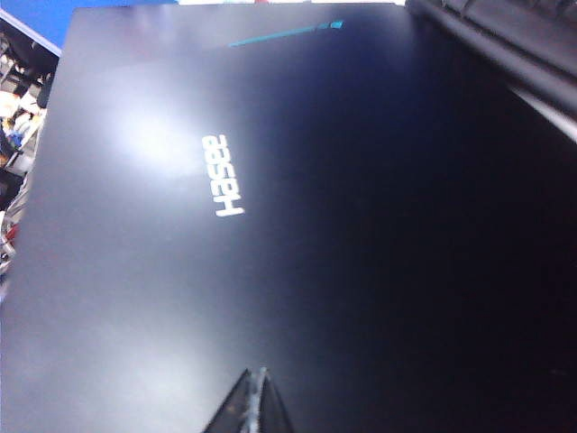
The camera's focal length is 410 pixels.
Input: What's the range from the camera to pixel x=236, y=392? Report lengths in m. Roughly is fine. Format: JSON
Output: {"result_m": 0.09}
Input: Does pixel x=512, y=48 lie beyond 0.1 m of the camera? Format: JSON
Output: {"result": true}
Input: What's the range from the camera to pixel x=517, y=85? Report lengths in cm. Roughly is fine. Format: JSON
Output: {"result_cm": 22}
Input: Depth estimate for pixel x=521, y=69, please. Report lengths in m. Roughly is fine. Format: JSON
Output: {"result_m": 0.22}
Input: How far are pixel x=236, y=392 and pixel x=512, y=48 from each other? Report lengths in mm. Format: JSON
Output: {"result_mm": 243}
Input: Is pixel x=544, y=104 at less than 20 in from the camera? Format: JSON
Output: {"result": true}
